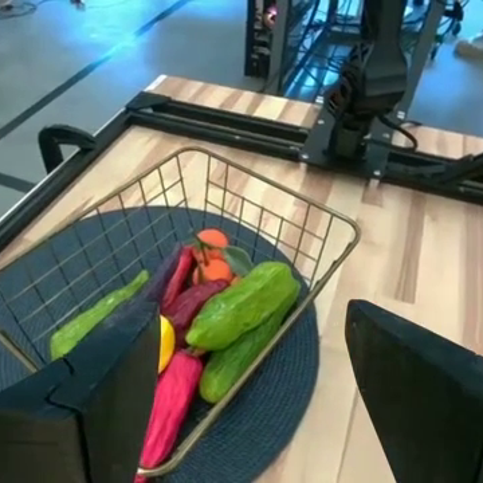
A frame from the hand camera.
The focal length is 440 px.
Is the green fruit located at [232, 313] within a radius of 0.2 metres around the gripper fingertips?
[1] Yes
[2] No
[2] No
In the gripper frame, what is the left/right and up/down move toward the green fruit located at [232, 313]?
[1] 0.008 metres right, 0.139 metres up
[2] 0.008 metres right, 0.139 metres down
[2] 0.008 metres right, 0.139 metres down
